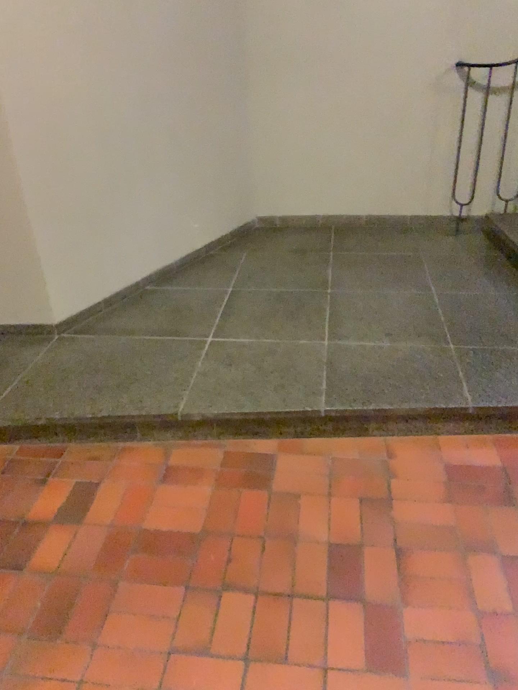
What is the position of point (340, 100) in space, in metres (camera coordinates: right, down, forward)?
(0.53, -1.54, 3.74)

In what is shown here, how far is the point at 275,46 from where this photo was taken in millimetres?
3633

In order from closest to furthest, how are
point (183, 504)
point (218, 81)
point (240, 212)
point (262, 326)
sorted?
1. point (183, 504)
2. point (262, 326)
3. point (218, 81)
4. point (240, 212)

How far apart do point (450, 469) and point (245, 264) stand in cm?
187

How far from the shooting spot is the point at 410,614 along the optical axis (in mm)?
1584

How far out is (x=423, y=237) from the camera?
3.79 m

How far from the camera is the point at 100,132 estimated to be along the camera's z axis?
2748 mm

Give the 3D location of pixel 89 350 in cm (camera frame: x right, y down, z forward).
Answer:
(-77, 6, 264)

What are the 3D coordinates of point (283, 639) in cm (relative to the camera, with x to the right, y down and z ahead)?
(7, 80, 153)

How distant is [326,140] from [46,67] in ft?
6.56

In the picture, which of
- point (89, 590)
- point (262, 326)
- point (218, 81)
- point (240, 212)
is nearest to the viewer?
point (89, 590)

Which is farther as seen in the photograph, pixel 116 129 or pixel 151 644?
pixel 116 129

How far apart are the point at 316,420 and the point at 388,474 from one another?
1.11 ft

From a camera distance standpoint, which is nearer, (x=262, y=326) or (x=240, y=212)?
(x=262, y=326)

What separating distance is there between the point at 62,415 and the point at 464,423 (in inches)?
61.0

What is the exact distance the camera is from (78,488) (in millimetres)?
2064

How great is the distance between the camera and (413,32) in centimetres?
351

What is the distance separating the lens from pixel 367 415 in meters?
2.21

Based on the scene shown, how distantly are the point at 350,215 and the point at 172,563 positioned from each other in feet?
9.71

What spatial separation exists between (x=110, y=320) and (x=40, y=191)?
0.70 metres

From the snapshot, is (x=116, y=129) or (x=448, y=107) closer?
(x=116, y=129)

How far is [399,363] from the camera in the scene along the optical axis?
7.96 ft

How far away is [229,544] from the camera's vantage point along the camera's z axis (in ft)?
5.98
